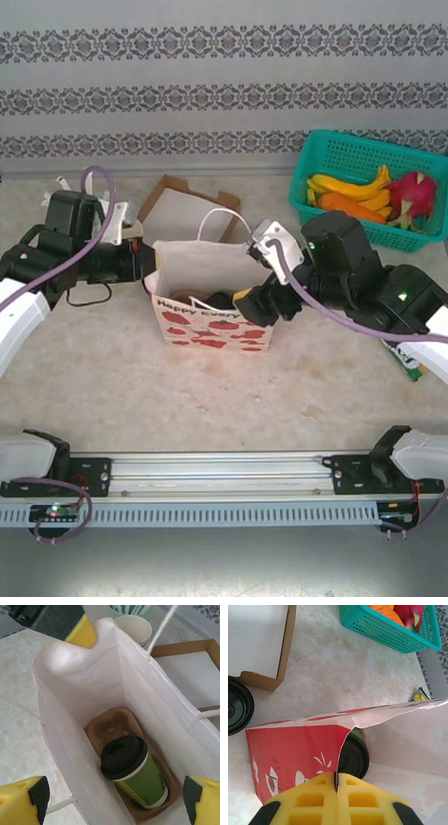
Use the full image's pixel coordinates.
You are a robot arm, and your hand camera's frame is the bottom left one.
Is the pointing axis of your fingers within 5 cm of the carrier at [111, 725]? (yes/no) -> no
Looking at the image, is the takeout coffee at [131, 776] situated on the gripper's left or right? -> That's right.
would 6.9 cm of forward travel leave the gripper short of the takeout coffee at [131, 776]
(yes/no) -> yes
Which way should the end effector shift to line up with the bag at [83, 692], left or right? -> Left, no doubt.
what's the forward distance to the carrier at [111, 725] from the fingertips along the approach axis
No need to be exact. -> 11 in or so.
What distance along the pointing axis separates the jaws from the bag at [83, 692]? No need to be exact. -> Close to 8 in.
